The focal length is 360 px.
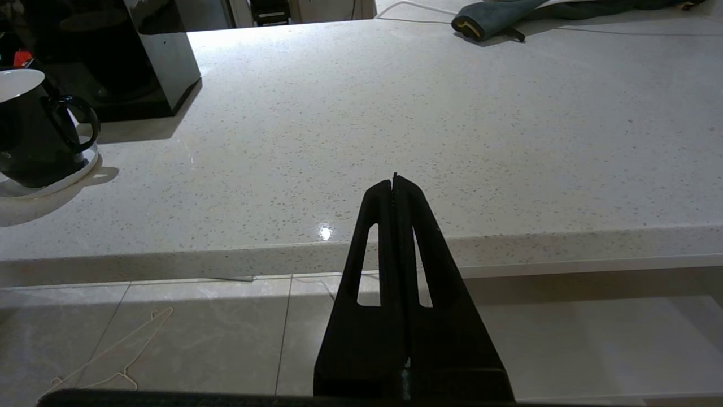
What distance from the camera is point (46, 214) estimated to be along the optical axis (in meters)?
0.334

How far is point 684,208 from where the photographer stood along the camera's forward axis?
0.284 m

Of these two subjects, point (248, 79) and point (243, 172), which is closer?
point (243, 172)

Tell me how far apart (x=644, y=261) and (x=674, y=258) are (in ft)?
0.072

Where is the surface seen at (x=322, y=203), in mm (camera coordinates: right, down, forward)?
(-35, 1, 311)

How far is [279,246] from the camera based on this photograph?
0.934ft

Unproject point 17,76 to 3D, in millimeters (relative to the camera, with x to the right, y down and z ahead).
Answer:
(-342, -123, 355)

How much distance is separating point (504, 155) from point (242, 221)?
243 mm

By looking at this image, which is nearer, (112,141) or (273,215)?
(273,215)

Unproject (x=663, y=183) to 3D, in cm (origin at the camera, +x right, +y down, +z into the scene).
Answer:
(25.1, -1.5, 30.2)

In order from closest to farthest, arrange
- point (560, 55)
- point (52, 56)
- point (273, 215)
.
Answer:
1. point (273, 215)
2. point (52, 56)
3. point (560, 55)

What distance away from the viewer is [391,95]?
44.4cm

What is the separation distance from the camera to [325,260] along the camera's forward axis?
0.297m

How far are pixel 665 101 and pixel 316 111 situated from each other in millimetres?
379

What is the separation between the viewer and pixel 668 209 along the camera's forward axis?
28.4cm

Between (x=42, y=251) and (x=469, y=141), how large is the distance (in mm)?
391

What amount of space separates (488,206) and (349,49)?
0.381 meters

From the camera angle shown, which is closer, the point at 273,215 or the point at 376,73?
the point at 273,215

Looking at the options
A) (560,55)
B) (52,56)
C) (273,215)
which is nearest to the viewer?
(273,215)

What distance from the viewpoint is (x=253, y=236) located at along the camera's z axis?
291 millimetres

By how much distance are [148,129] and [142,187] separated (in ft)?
0.393

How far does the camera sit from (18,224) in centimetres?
32.7

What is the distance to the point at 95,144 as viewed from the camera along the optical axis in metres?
0.393
